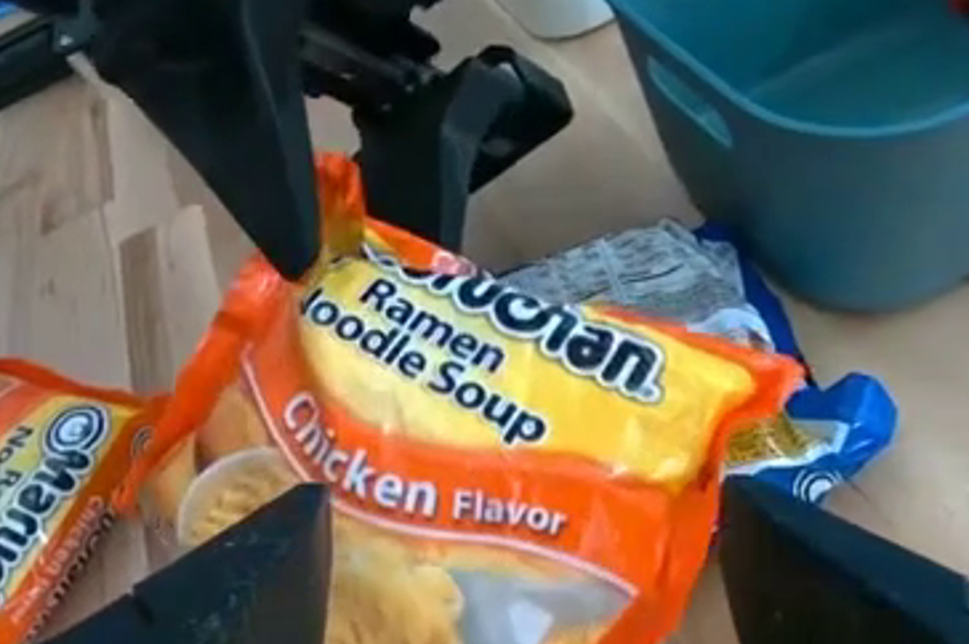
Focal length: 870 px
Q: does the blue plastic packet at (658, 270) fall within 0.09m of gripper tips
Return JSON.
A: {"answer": false}
